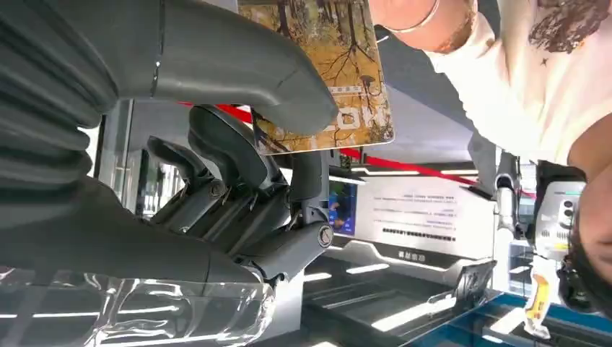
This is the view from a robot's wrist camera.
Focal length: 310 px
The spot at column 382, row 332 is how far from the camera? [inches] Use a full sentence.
From the viewpoint of this photo, the spot at column 382, row 332 is 156.6 inches away.
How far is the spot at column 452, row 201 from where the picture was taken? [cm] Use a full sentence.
Relative to the camera, the spot at column 452, row 201 sits at a depth of 726.2 centimeters.
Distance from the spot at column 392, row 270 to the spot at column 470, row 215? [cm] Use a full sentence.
The real-world distance between the spot at column 470, row 215 and the spot at column 392, row 270 is approximately 235.4 centimeters.
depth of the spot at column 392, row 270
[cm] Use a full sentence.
The estimated depth of the spot at column 392, row 270 from the camera is 797.7 centimeters.
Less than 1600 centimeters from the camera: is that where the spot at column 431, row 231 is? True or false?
true
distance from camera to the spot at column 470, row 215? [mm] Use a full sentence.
From where the picture was taken, the spot at column 470, row 215 is about 6981 millimeters away.
